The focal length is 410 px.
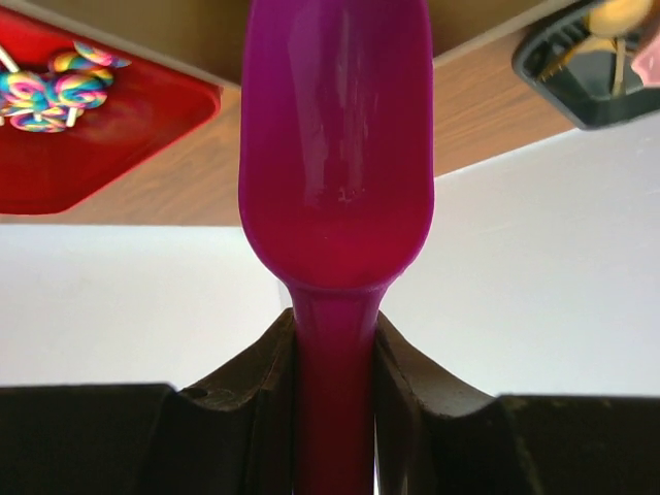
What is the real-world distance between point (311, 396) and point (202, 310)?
0.61 metres

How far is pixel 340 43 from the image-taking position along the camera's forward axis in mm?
97

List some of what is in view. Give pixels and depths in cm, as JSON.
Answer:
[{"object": "scoop", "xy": [335, 155], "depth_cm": 10.0}]

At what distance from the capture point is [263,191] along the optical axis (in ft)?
0.34

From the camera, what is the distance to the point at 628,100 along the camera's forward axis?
0.36 meters

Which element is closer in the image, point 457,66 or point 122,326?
point 457,66

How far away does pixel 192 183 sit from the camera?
0.43m

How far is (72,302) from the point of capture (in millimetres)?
533

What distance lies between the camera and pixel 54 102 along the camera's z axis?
0.666 ft

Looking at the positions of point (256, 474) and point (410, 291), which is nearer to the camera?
point (256, 474)

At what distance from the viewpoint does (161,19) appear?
0.11 meters

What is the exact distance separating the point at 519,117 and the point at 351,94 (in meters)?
0.34

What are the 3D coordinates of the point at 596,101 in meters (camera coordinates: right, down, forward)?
(0.231, -0.136, 0.358)

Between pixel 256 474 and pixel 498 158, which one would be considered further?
pixel 498 158

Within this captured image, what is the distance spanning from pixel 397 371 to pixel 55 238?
594 mm

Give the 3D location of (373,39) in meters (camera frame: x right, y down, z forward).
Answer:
(0.009, -0.052, 0.097)

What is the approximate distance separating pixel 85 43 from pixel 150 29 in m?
0.02

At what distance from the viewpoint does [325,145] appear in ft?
0.33
